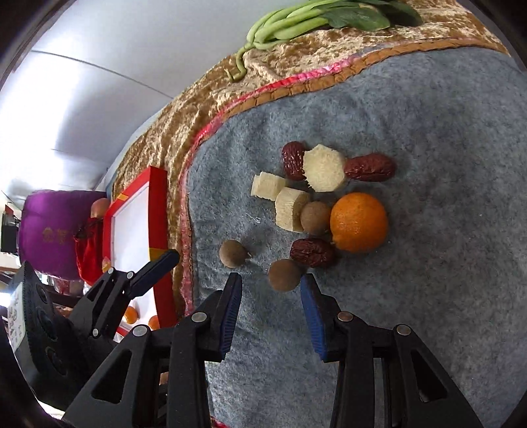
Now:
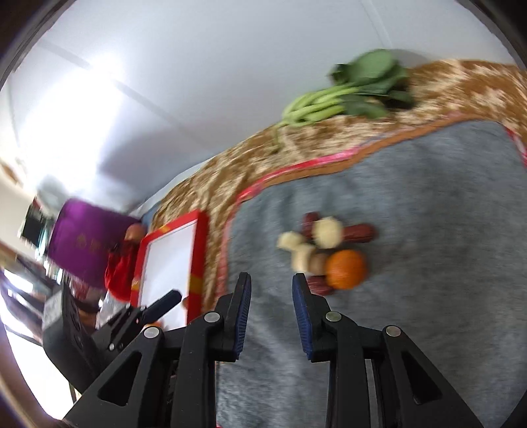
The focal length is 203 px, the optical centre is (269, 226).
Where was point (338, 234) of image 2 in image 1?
[338, 171]
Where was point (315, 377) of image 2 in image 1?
[321, 371]
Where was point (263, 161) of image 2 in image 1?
[223, 91]
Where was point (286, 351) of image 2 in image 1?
[279, 339]
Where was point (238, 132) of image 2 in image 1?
[193, 68]
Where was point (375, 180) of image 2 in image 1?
[385, 95]
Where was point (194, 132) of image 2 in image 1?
[142, 80]
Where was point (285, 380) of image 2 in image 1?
[283, 373]
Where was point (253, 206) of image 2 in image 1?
[213, 145]
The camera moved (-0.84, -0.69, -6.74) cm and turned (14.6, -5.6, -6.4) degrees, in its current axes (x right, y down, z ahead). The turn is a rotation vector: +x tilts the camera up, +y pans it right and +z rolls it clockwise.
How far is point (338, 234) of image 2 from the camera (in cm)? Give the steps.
In image 1: (338, 171)
Lens distortion: too large to triangulate
Depth ≈ 17.8 cm
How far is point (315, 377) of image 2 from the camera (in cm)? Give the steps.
In image 1: (321, 371)
Lens distortion: too large to triangulate
Depth ≈ 14.7 cm
